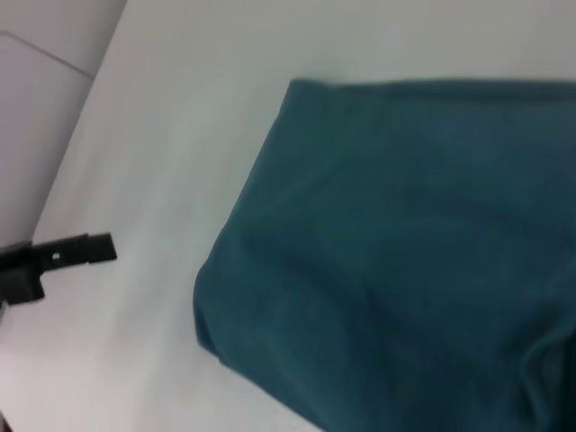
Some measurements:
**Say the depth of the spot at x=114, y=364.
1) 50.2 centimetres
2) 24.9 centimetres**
1

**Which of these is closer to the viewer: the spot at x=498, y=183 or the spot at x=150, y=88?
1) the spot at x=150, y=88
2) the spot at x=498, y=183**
2

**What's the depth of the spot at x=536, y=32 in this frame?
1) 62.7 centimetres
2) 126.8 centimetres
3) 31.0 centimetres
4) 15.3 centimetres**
3

